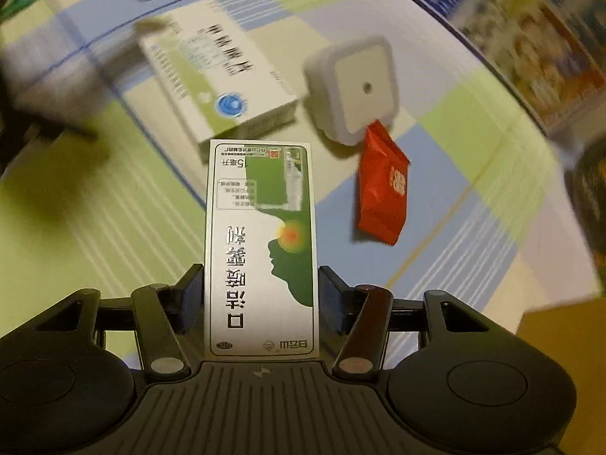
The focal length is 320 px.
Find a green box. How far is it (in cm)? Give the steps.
Location: (261, 242)
Edges: (204, 250), (315, 250)
Apparent size = 315 - 204 = 111 px
True size ≈ 4.4 cm
Distance = focal length × true size / apparent size = 320 × 4.4 / 111 = 12.7 cm
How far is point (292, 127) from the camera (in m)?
0.202
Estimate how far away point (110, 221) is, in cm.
16.5
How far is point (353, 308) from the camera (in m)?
0.093
